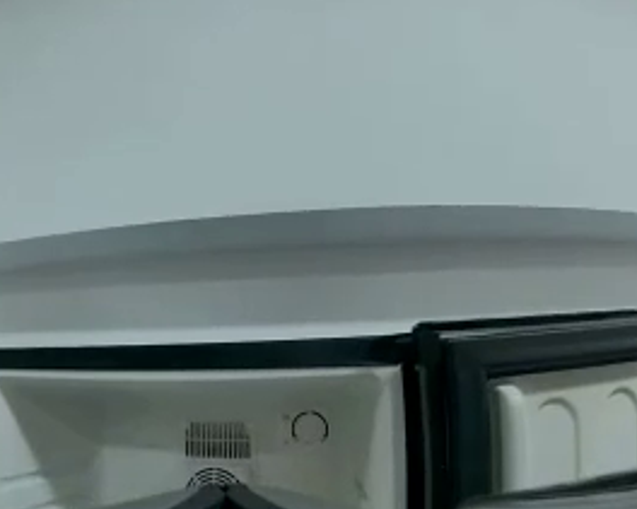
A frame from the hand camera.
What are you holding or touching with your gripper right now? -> Nothing that can be seen
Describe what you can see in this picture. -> A fridge with a pale interior and dark edges stands with its door open to the right, beneath a plain, pale grey-blue area.
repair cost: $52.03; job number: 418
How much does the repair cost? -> The repair costs $52.03.
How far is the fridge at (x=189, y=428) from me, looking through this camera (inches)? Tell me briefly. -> Its depth is about 16.1 inches.
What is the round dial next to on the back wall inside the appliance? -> The round dial is next to a slotted vent, to the right of it.
